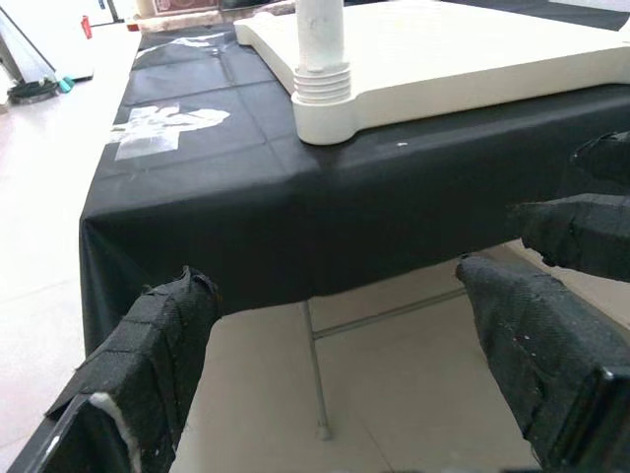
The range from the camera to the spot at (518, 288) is eight centimetres.
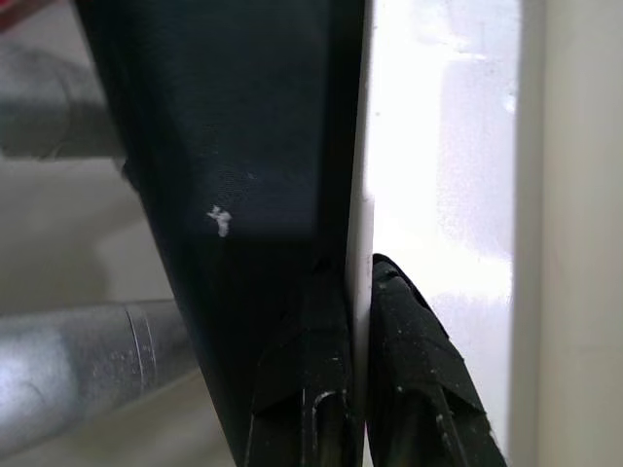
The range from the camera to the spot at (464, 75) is sixteen centimetres.
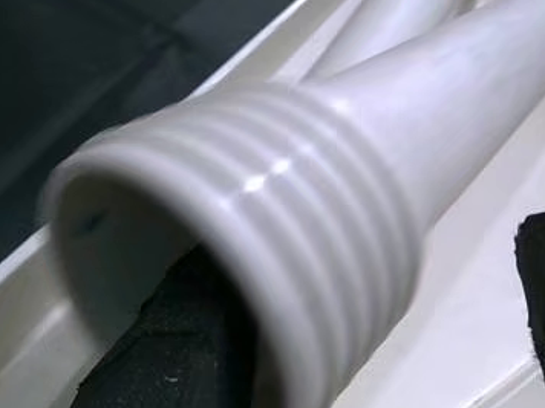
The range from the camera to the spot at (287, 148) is eight centimetres.
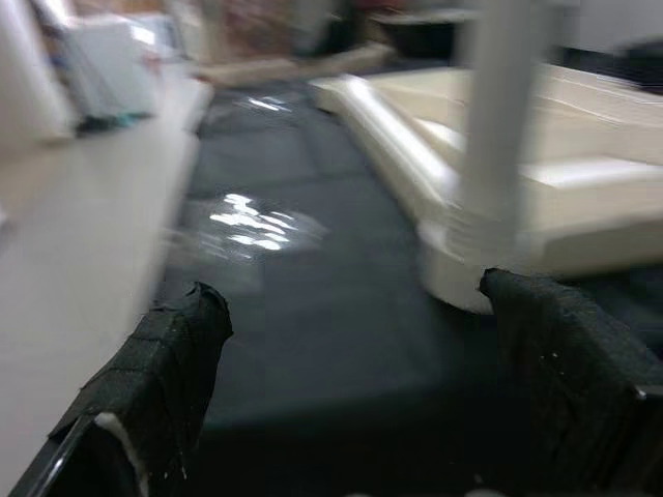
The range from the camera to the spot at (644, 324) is twenty-two centimetres.
